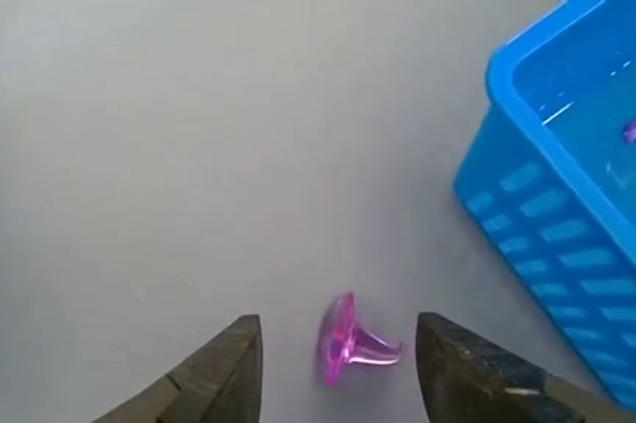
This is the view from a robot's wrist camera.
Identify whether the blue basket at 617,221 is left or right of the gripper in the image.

right

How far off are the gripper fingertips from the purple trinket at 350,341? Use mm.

21 millimeters

